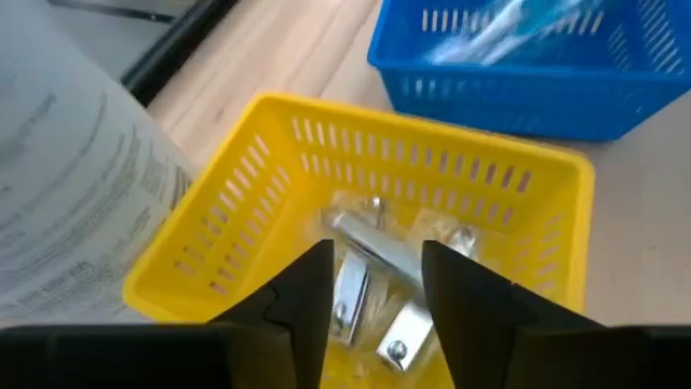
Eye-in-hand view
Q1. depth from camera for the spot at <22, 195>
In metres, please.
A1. 0.099 m.

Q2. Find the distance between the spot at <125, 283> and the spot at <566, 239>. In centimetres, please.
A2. 16.3 cm.

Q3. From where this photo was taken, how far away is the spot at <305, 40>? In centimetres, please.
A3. 28.7 cm.

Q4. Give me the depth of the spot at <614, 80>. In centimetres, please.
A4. 15.6 cm.

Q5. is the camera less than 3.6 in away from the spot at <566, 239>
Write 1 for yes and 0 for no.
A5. 0

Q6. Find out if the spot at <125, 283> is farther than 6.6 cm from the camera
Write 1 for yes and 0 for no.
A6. 1

